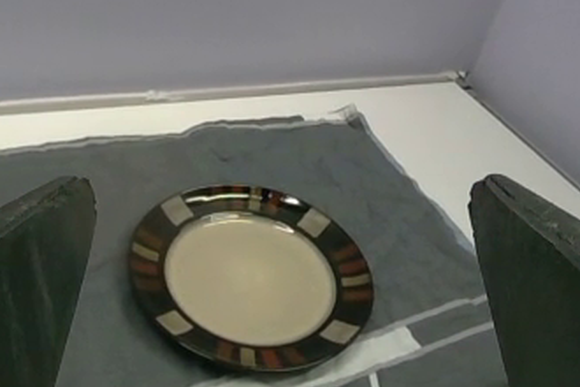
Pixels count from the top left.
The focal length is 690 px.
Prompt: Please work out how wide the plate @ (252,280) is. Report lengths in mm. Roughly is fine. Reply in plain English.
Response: The plate @ (252,280) has a width of 217 mm.

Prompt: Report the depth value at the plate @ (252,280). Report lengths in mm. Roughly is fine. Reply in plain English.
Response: From the viewpoint of this photo, the plate @ (252,280) is 621 mm away.

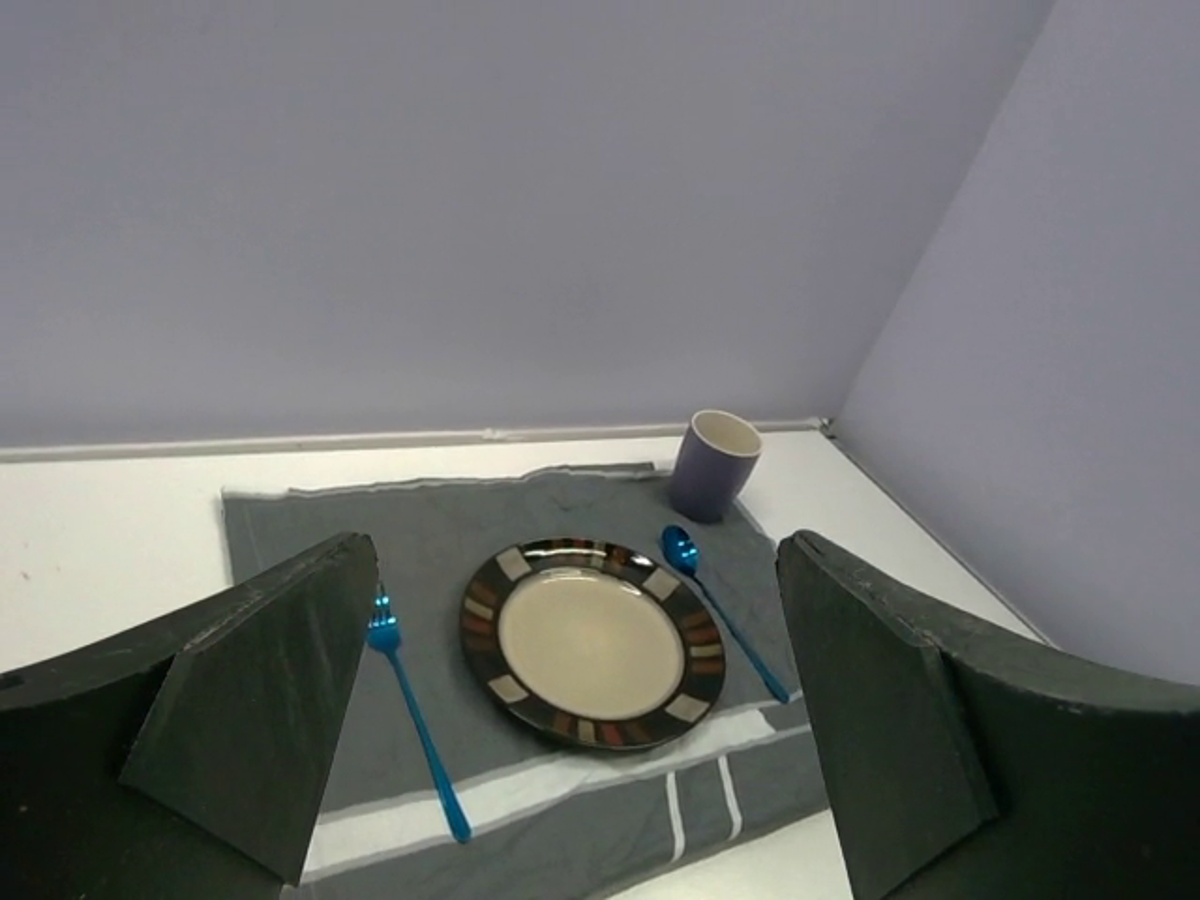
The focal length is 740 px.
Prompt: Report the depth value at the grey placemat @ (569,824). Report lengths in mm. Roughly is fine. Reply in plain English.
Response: From the viewpoint of this photo, the grey placemat @ (569,824) is 480 mm away.

